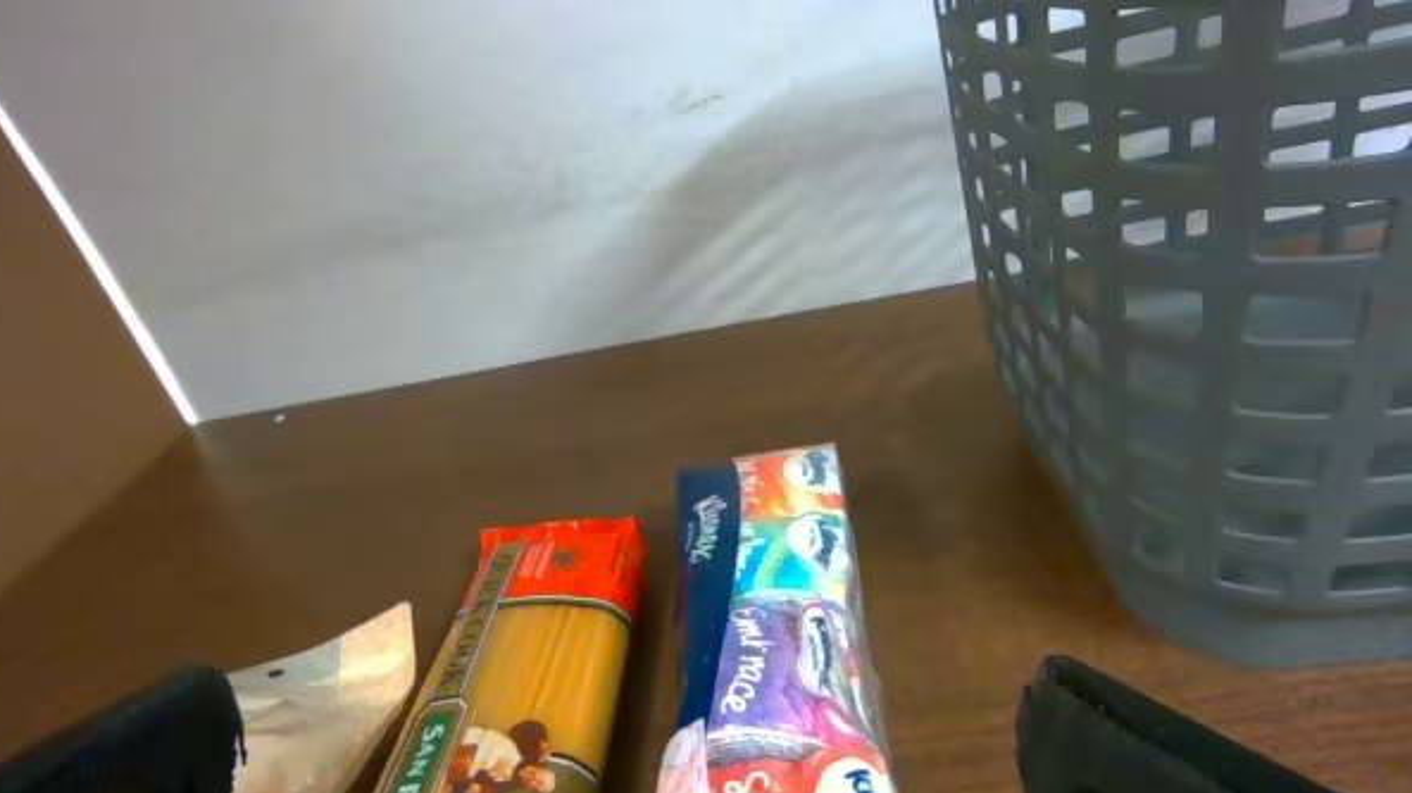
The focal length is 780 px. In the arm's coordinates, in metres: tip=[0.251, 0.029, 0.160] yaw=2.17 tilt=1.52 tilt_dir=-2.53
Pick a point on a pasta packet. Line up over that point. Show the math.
Pasta packet: at (494, 770)
Spot straight below the gripper: below the image
Gap right in the image: about -0.087 m
Gap up in the image: about 0.105 m
Image right, in the arm's axes = (cos(yaw), sin(yaw)) = (cos(2.17), sin(2.17)) = (-0.564, 0.826)
Image up, in the arm's axes = (-sin(yaw), cos(yaw)) = (-0.826, -0.564)
Move = gap right * image right + gap up * image up = -0.087 * (-0.564, 0.826) + 0.105 * (-0.826, -0.564) = (-0.038, -0.131) m
Goal = tip + move = (0.251, 0.029) + (-0.038, -0.131) = (0.213, -0.102) m
Distance to move = sqrt((-0.038)^2 + (-0.131)^2) = 0.136 m
Lined up before moving (within 0.02 m)? 0.136 >= 0.02, so no
